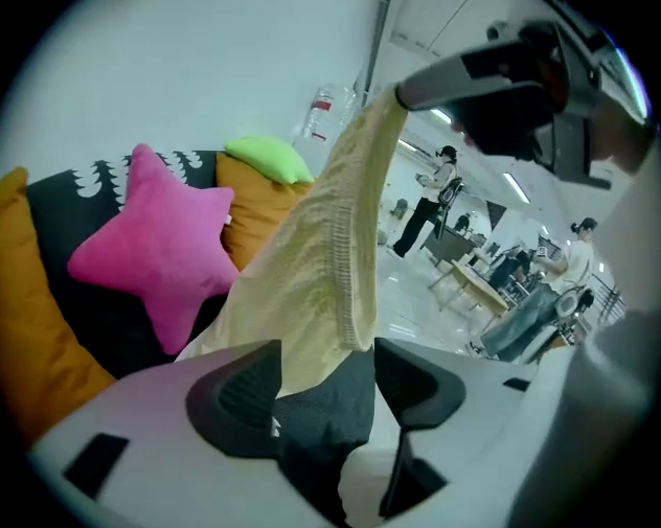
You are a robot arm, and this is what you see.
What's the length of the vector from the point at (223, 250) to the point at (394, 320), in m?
1.339 meters
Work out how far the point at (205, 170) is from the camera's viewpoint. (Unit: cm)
35.0 centimeters
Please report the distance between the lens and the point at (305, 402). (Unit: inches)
9.9 inches
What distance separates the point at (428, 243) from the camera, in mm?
3323 millimeters
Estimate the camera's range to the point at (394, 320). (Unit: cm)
126.7 centimeters
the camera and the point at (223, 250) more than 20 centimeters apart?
Yep
